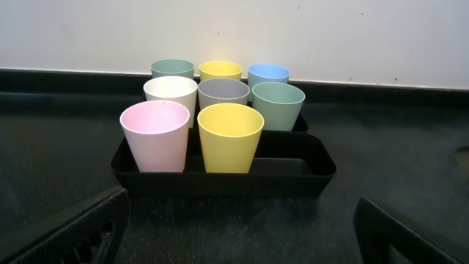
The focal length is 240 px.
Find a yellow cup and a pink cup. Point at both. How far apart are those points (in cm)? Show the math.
Yellow cup: at (230, 121), depth ≈ 29.9 cm
Pink cup: at (154, 119), depth ≈ 29.0 cm
Gap across the image ≈ 9.3 cm
Depth gap = 29.9 − 29.0 = 0.9 cm
Total distance = √(gap across the image² + depth gap²) = √(9.3² + 0.9²) = 9.3 cm
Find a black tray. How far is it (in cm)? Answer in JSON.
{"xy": [282, 156], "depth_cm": 35.0}
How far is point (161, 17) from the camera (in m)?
0.418
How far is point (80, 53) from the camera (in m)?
0.446
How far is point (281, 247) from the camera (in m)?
0.237
